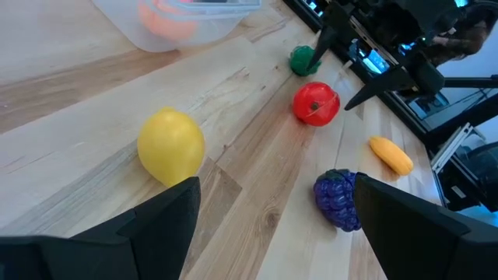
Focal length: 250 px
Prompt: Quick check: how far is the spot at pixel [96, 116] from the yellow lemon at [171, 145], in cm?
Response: Approx. 6.7 centimetres.

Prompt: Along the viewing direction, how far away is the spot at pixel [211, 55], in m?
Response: Approx. 0.304 metres.

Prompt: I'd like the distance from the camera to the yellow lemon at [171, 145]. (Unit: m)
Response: Approx. 0.153 metres.

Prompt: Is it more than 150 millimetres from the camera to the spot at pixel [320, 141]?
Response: Yes.

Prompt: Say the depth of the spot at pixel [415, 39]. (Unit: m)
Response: Approx. 0.283 metres.

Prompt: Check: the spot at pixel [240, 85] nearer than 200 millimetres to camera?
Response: No.

